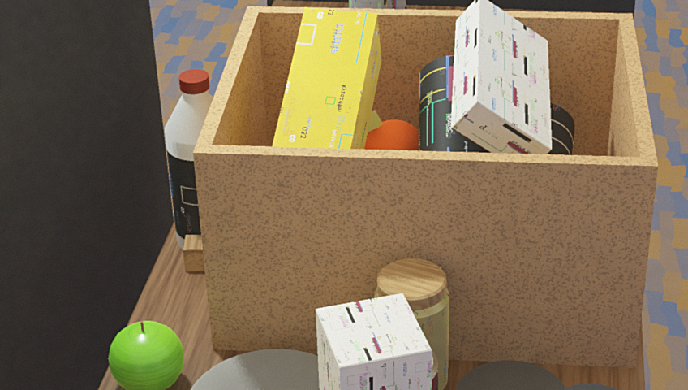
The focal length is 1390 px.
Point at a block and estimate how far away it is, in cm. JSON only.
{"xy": [193, 253], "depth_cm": 142.7}
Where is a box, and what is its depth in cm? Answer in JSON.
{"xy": [331, 81], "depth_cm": 129.0}
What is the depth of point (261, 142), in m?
1.496
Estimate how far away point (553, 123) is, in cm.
138.4
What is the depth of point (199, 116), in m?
1.389
